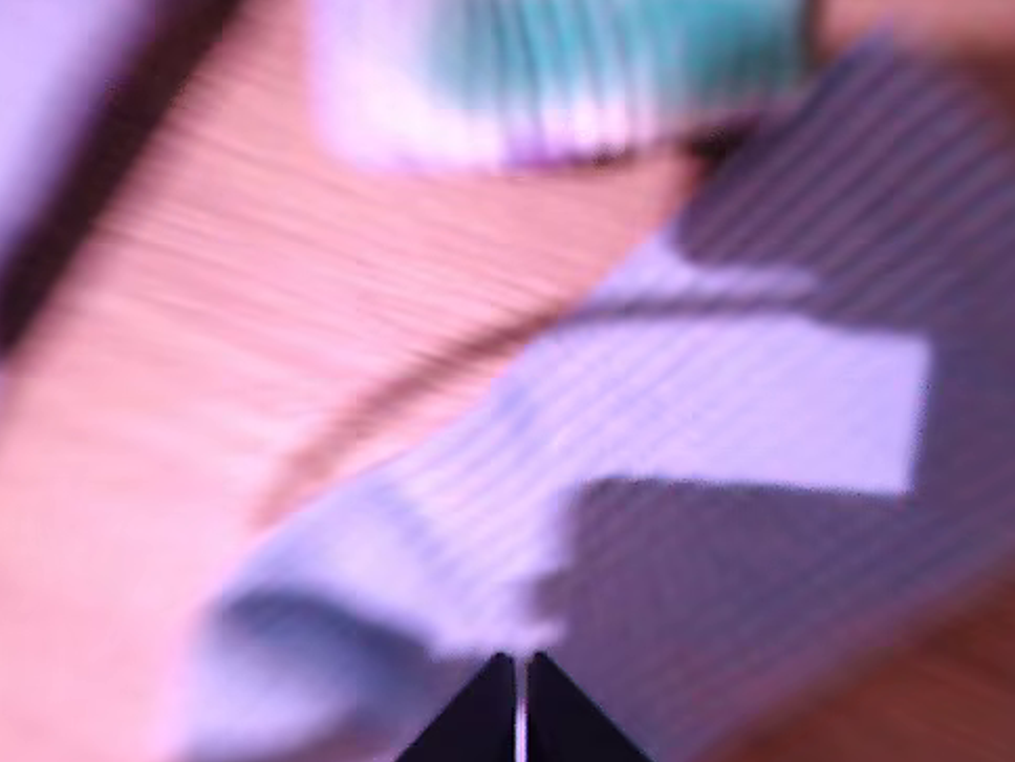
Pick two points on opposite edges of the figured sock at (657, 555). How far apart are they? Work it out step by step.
True size ≈ 6.7 cm
Endpoints: (507, 374), (779, 702)
Size in the image = √((779 − 507)² + (702 − 374)²) = 426 px
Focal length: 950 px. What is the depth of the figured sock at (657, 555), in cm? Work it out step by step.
Distance = focal length × true size ÷ size in the image = 950 × 6.7 ÷ 426 = 14.9 cm
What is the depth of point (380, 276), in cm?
14.7
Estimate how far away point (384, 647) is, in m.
0.157
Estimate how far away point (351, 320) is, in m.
0.148
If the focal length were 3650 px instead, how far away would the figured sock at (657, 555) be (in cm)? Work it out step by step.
Distance = focal length × true size ÷ size in the image = 3650 × 6.7 ÷ 426 = 57.4 cm
